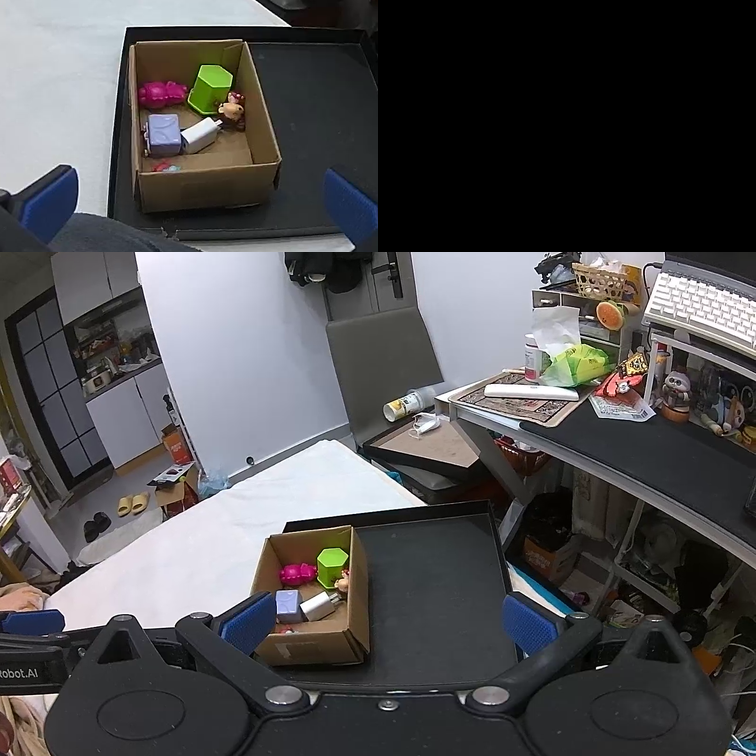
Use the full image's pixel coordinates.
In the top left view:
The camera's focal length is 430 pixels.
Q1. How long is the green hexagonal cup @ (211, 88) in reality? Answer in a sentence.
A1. Lengthwise, the green hexagonal cup @ (211, 88) comes in at around 73 mm.

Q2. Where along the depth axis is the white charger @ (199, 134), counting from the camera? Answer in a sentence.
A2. The image puts the white charger @ (199, 134) at a depth of 531 mm.

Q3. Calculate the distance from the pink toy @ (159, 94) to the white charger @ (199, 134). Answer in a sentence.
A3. Measured point to point, the pink toy @ (159, 94) and the white charger @ (199, 134) are 85 mm apart.

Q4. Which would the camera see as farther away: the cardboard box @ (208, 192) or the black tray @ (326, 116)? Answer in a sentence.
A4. Of the pair the cardboard box @ (208, 192) and the black tray @ (326, 116), the one farther out is the black tray.

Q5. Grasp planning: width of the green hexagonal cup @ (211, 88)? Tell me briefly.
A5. The green hexagonal cup @ (211, 88) measures 49 mm across.

